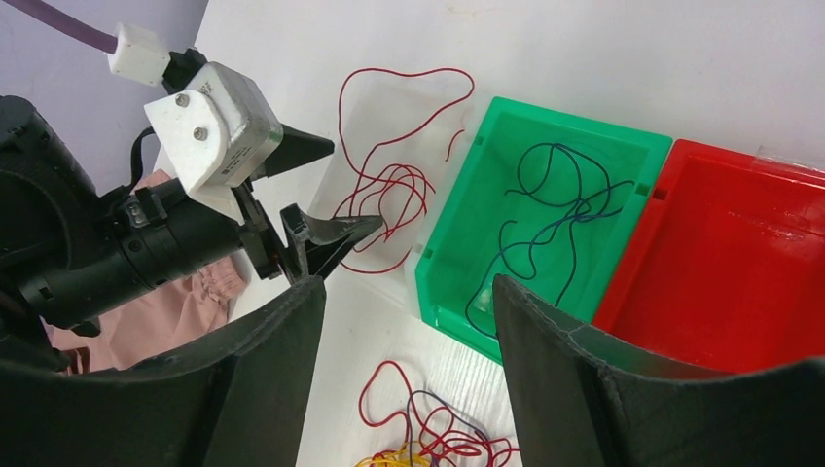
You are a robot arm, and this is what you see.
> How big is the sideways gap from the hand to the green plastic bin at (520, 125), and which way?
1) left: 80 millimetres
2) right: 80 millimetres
2)
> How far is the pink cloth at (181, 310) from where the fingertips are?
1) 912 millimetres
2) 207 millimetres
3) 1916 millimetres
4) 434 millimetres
4)
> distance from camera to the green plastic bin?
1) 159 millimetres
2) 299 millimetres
2)
